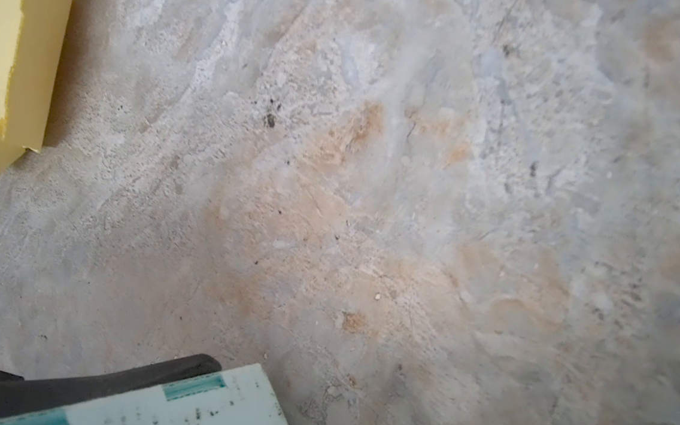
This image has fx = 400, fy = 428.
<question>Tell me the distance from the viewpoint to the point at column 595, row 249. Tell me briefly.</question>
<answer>Looks like 10.2 cm.</answer>
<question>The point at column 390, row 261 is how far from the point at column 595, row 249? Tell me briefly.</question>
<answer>Best guess: 5.6 cm.</answer>
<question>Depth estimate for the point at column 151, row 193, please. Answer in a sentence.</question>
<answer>That's 20.9 cm.</answer>
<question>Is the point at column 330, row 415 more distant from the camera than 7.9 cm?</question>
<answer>Yes.</answer>
